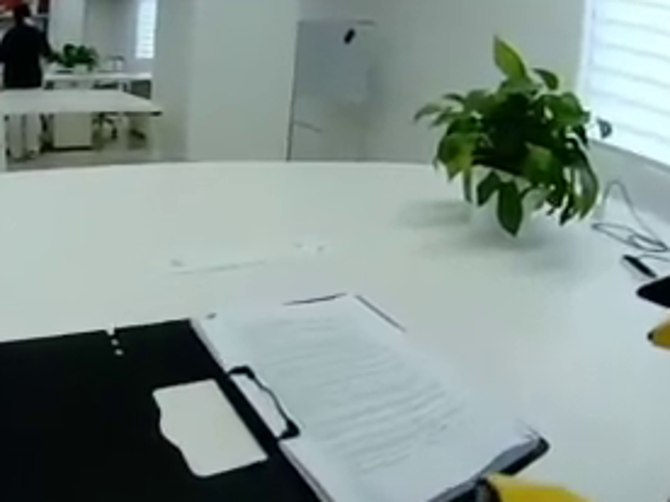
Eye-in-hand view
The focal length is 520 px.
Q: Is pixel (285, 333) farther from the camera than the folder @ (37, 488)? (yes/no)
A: yes
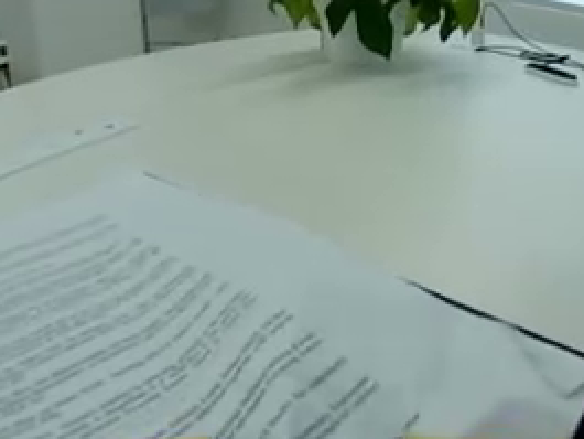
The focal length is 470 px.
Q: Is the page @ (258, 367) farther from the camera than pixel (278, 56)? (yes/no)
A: no
